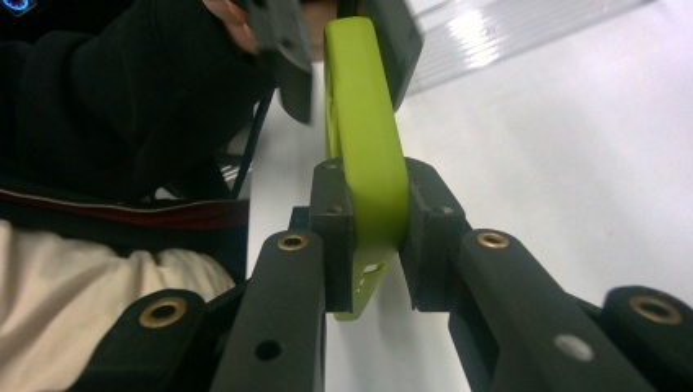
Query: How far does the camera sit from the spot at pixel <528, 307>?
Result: 5.5 centimeters
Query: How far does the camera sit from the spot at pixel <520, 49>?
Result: 31.7 centimeters
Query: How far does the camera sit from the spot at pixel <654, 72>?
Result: 25.4 centimeters
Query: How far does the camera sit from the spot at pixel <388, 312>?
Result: 22.8 centimeters
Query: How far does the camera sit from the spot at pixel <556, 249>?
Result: 21.1 centimeters
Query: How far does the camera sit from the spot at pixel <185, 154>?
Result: 33.0 centimeters
